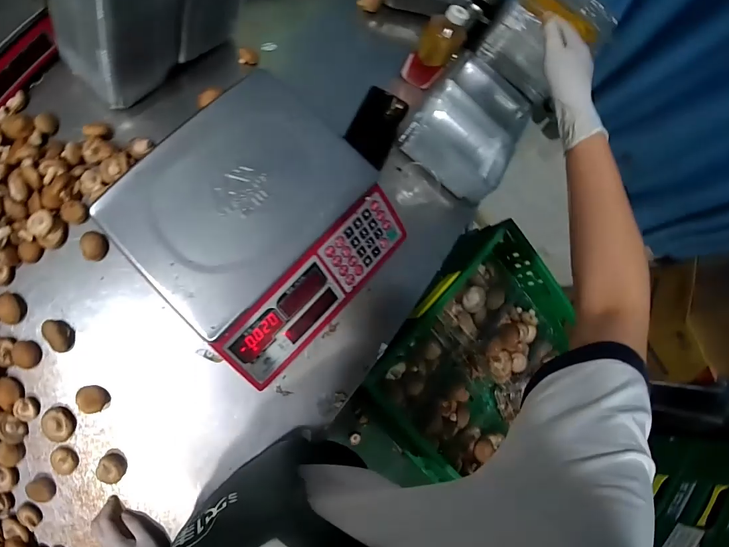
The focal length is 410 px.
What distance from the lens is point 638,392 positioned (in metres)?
0.24

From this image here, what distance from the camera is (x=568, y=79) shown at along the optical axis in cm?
35.7

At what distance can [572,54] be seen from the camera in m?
0.36

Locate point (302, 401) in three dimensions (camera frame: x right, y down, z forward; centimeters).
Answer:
(-8.2, 17.6, 53.6)

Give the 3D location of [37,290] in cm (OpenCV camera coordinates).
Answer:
(-45.4, 2.5, 43.7)

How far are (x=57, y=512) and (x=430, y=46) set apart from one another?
92.9cm

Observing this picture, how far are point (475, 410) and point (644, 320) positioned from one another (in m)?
0.59

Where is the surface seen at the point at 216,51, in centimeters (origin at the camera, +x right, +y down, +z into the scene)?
(-24.3, -38.8, 59.8)

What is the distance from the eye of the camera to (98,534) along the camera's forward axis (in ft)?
1.23

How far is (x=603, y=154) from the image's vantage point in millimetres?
336

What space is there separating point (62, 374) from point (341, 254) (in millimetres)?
422

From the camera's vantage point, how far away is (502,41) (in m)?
0.64

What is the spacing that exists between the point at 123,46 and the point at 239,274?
1.053 feet

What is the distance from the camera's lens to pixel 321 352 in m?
0.56

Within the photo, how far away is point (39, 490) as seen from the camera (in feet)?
1.21

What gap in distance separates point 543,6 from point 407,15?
293mm

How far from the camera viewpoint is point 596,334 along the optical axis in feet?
1.02
